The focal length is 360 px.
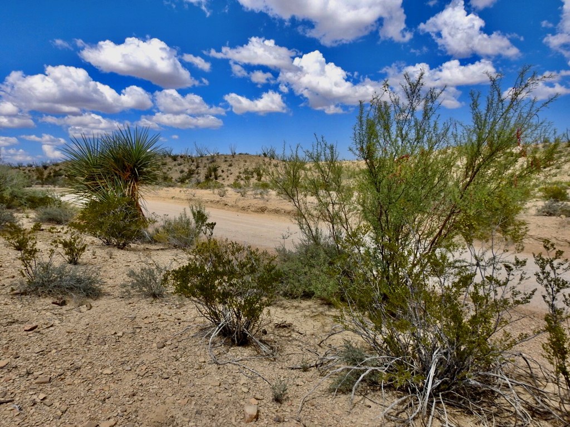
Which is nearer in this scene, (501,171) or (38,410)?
(38,410)

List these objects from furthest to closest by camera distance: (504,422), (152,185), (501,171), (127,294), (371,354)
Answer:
(152,185), (127,294), (501,171), (371,354), (504,422)

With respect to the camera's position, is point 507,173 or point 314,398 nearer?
point 314,398

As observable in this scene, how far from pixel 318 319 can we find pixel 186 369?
2.28m

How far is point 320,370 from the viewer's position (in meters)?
3.87

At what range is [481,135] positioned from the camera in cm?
495

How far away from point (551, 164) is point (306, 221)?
3.92 m

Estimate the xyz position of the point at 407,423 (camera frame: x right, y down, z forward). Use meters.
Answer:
(1.02, 1.76, 3.00)

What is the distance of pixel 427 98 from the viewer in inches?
196

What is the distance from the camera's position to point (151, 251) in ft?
29.8

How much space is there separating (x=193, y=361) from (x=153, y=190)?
26.1ft

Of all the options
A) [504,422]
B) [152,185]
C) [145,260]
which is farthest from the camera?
[152,185]

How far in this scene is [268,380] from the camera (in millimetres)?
3682

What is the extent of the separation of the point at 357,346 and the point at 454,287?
4.65 feet

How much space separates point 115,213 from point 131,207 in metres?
0.71

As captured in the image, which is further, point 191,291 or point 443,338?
point 191,291

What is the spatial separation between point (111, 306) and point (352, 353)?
364 centimetres

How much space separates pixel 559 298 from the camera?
6.25 m

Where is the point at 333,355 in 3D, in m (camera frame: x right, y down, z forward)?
(0.54, 1.60, 4.05)

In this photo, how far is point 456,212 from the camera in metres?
5.07

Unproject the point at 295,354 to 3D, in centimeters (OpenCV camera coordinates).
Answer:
(12, 169, 429)

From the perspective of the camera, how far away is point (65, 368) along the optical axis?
3646mm

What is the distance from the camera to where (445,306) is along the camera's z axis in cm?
329
